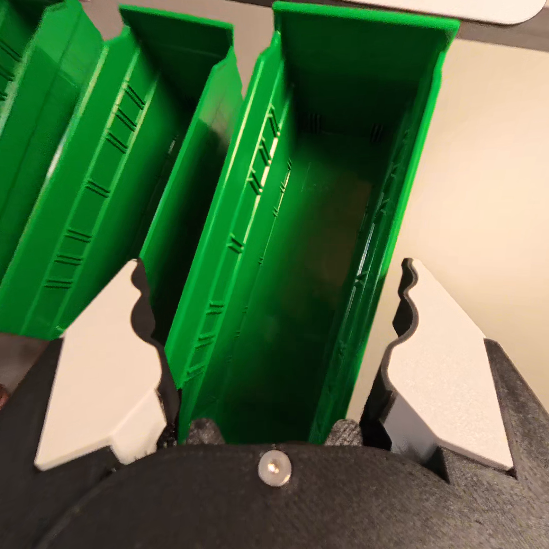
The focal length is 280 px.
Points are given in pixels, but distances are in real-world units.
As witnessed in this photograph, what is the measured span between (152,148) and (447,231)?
0.308 m

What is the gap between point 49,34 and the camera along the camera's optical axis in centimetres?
24.8

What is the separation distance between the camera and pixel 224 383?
9.58 inches

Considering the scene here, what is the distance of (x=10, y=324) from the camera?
22.5cm

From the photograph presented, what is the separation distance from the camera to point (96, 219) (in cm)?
26.5

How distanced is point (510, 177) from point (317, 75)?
0.664 ft

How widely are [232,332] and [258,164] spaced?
0.443 feet

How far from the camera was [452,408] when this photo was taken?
65 millimetres

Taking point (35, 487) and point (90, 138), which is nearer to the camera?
point (35, 487)

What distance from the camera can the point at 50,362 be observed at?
2.89 inches

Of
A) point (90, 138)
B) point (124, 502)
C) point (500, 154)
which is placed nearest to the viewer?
point (124, 502)

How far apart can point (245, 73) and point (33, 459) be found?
14.73 inches

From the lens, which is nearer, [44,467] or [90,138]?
[44,467]

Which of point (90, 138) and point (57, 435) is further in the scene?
point (90, 138)

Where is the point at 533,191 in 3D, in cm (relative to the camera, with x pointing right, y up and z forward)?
(23.6, 7.6, 25.4)

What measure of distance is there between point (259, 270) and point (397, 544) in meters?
0.220

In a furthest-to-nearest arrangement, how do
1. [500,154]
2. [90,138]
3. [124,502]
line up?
[500,154], [90,138], [124,502]

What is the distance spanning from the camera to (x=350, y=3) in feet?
1.006

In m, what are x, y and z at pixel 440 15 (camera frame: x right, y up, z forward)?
(0.169, 0.264, 0.286)

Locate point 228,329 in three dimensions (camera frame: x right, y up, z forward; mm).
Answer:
(-37, -45, 226)

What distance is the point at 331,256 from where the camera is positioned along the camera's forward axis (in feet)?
0.811

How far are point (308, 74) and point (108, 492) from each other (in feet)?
0.825

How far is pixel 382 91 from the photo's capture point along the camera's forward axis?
0.203 metres
